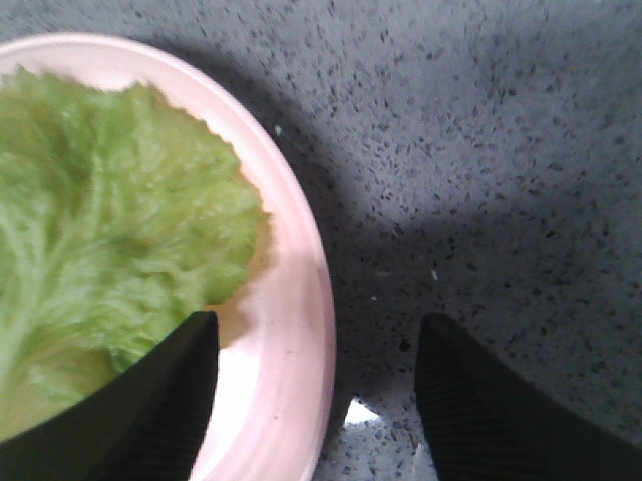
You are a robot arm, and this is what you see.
<question>Work out how far the point at (513, 174) is from the camera's viewpoint. Tell me briefly.</question>
<answer>Its depth is about 15.9 centimeters.</answer>
<question>How much distance separates the camera from the point at (109, 45)? Tell me briefly.</question>
<answer>The camera is 17.0 centimeters from the point at (109, 45).</answer>
<question>Okay, the point at (107, 66) versus the point at (161, 418): which one's closer to the camera? Tell me briefly.</question>
<answer>It's the point at (161, 418).</answer>
<question>For this photo, is the point at (465, 192) or the point at (191, 362) closer to the camera? Tell me briefly.</question>
<answer>Pretty sure it's the point at (191, 362).</answer>
<question>Depth to the point at (192, 363), please. Tell me briefly.</question>
<answer>Somewhere near 9.5 centimeters.</answer>
<question>distance the point at (513, 174) and the point at (191, 362)
Tell me briefly.</question>
<answer>~11.6 centimeters</answer>
